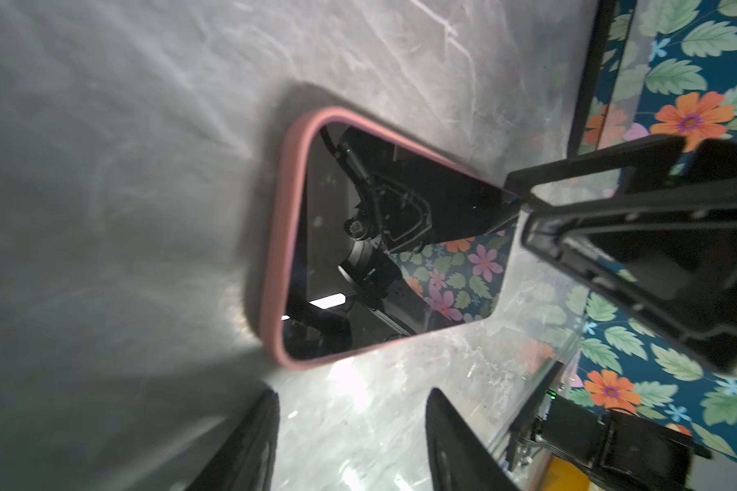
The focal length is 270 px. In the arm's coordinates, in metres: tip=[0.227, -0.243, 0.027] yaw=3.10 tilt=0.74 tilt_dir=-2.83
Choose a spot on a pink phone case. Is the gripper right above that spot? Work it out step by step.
Pink phone case: at (279, 238)
Going straight down, the gripper lands at: (317, 375)
Error right in the image ~ -0.017 m
Error up in the image ~ 0.055 m
Image right, in the arm's axes = (cos(yaw), sin(yaw)) = (cos(3.10), sin(3.10)) = (-0.999, 0.042)
Image up, in the arm's axes = (-sin(yaw), cos(yaw)) = (-0.042, -0.999)
Move = error right * image right + error up * image up = -0.017 * (-0.999, 0.042) + 0.055 * (-0.042, -0.999) = (0.015, -0.056) m
New position = tip + move = (0.227, -0.243) + (0.015, -0.056) = (0.242, -0.299) m
Distance to move = sqrt(0.015**2 + (-0.056)**2) = 0.058 m
Lined up (within 0.02 m)? 0.058 >= 0.02, so no
